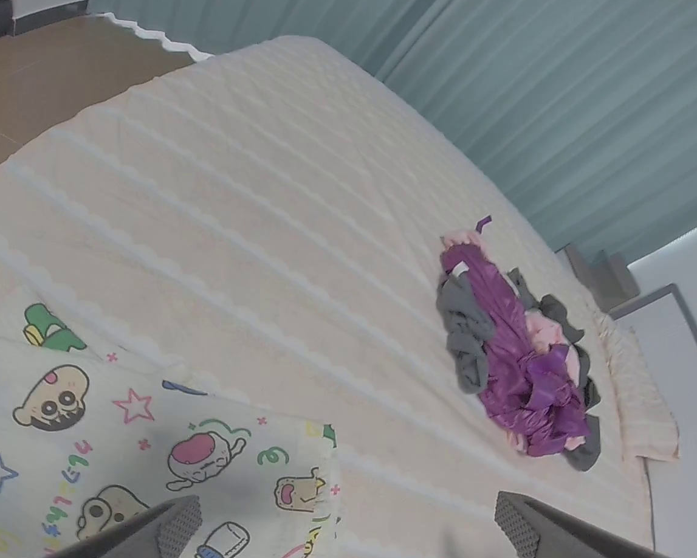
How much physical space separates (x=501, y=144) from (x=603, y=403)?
119.9 centimetres

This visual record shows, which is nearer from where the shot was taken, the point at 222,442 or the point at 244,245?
the point at 222,442

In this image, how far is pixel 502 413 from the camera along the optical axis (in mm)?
423

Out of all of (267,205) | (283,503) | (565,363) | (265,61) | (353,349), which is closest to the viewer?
(283,503)

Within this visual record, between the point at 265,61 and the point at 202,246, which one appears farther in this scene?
the point at 265,61

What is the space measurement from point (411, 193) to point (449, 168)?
1.197 ft

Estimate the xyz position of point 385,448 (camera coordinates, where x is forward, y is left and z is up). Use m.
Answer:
(0.292, -0.039, -0.173)

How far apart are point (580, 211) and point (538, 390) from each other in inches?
62.27

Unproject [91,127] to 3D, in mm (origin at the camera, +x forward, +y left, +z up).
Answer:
(312, 309, 203)

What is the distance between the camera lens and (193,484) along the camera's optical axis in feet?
0.50

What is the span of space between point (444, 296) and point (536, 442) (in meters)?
0.27

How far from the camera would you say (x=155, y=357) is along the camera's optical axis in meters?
0.22

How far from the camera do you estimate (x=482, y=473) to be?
34.9cm

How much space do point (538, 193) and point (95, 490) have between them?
188.0 centimetres

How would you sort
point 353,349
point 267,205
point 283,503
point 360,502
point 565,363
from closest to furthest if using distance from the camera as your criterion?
1. point 283,503
2. point 360,502
3. point 353,349
4. point 267,205
5. point 565,363

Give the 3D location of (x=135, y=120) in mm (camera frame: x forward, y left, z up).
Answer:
(354, 272, 220)

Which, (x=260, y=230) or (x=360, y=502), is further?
(x=260, y=230)

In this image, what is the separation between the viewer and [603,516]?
49.8cm

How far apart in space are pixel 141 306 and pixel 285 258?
0.17 metres

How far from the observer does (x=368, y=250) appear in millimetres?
456

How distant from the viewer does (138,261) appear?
0.26 metres

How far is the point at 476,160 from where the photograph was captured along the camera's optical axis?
4.886 ft

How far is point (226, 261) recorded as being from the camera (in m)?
0.31
